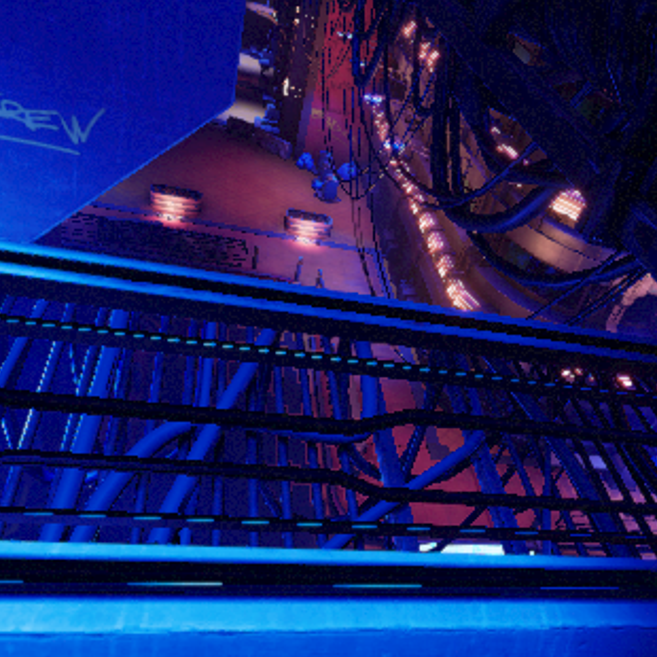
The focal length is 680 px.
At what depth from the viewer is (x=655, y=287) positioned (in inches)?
787

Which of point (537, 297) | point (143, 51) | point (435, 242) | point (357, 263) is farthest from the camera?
point (357, 263)

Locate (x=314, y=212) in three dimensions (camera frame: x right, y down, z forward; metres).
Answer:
(-0.44, -5.43, 34.35)

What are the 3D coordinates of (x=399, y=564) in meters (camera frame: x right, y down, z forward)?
(0.30, 0.98, 2.68)

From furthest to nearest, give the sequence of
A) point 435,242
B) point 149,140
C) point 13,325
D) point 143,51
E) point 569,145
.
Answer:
1. point 435,242
2. point 149,140
3. point 143,51
4. point 569,145
5. point 13,325

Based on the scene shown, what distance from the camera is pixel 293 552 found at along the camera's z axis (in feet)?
8.67

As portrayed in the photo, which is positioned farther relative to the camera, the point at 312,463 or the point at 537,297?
the point at 537,297

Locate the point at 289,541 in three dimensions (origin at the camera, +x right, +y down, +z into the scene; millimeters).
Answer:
(-168, 994, 3077)

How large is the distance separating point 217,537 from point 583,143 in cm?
249

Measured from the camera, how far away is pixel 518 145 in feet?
68.1

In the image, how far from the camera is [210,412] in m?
1.99

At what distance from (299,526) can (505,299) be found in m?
20.2

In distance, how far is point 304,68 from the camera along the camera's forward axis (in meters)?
41.2

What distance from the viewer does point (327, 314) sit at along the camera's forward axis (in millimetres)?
1788

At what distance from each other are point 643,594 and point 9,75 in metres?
12.9

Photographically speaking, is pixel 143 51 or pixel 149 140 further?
pixel 149 140

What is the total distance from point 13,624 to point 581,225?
8.69 feet

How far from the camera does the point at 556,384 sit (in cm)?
206

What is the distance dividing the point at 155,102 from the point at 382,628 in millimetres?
12071

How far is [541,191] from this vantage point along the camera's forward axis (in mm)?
5793

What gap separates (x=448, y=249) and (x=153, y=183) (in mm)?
16601

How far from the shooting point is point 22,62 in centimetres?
1246

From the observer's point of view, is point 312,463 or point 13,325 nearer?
point 13,325
